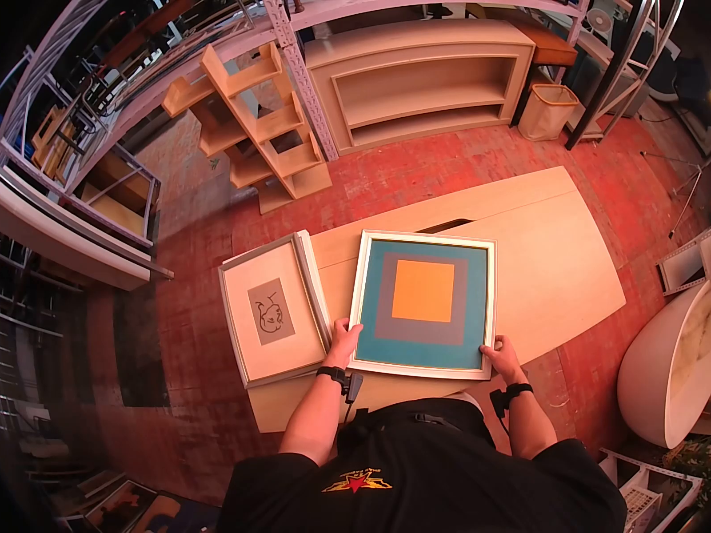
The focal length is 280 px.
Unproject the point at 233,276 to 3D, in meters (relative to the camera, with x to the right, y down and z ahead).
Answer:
(-0.394, 0.032, 0.827)

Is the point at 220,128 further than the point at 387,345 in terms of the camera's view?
Yes

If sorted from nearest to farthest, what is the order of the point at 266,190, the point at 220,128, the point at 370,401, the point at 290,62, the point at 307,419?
1. the point at 307,419
2. the point at 370,401
3. the point at 290,62
4. the point at 220,128
5. the point at 266,190

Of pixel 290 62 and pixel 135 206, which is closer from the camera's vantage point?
pixel 290 62

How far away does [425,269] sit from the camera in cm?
74.1

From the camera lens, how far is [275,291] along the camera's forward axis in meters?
0.789

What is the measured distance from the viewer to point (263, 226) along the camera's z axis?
186.4cm

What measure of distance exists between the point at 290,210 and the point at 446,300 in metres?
1.413

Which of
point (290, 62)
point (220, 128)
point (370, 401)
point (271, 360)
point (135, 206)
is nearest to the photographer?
point (370, 401)

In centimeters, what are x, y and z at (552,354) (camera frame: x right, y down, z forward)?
(112.7, 53.0, 123.2)

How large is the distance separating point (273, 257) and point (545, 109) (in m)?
1.860

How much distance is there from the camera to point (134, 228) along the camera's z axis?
6.803 feet

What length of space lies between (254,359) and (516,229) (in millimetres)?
888

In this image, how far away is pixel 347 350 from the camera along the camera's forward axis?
0.616 m

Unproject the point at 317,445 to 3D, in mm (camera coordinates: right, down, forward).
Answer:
(-68, 290, 372)

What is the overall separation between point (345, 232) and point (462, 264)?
360mm

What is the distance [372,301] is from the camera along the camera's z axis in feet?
2.469

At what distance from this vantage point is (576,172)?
1.472 metres

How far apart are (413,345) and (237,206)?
1776mm

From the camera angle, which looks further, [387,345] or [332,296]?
[332,296]

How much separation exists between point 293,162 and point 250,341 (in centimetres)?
126.0

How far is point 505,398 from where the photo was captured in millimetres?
515

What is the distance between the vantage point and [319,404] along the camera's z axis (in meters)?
0.457
